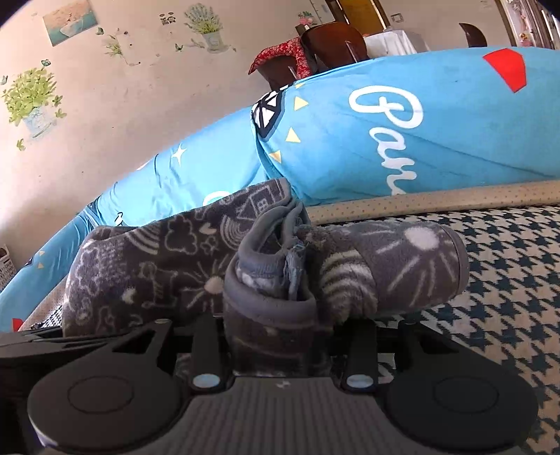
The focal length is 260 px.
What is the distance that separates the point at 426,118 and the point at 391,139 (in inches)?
2.00

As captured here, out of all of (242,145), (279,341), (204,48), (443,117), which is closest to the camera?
(279,341)

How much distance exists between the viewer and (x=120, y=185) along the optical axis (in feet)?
1.942

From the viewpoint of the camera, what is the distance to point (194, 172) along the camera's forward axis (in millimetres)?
432

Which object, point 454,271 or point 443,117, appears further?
point 443,117

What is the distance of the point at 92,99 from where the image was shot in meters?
0.936

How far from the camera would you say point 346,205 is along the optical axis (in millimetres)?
313

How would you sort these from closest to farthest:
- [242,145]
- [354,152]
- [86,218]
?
[354,152] < [242,145] < [86,218]

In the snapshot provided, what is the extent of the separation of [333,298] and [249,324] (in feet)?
0.101

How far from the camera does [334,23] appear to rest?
0.916 meters

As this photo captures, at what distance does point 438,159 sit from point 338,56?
3.898 ft

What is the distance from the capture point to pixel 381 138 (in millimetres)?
269

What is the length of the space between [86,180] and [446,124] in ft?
4.617

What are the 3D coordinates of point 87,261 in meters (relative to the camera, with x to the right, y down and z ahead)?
(-0.137, 0.012, 0.146)

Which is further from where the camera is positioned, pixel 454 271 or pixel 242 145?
pixel 242 145

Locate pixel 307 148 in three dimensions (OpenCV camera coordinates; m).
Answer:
(0.032, -0.121, 0.319)

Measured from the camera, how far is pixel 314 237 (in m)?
0.101

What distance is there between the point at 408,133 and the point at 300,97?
0.476ft

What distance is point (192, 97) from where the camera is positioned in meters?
1.318

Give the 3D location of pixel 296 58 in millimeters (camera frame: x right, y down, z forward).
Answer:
(78, -990, 1139)

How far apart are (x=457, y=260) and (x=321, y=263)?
6.0 cm

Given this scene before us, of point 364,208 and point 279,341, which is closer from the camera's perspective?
point 279,341

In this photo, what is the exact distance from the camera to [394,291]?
3.61 inches
